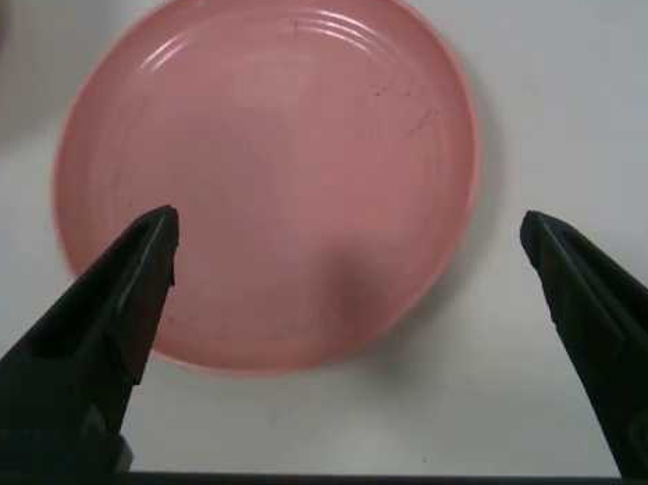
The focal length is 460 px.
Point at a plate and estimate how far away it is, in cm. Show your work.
Pixel: (269, 173)
Endpoints: (53, 179), (477, 179)
Apparent size = 477 - 53 = 424 px
Actual size: about 18.7 cm
Depth = focal length * actual size / apparent size = 460 * 18.7 / 424 = 20.3 cm
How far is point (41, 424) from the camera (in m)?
0.064
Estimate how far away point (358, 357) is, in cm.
19.1
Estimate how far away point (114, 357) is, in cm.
8.6
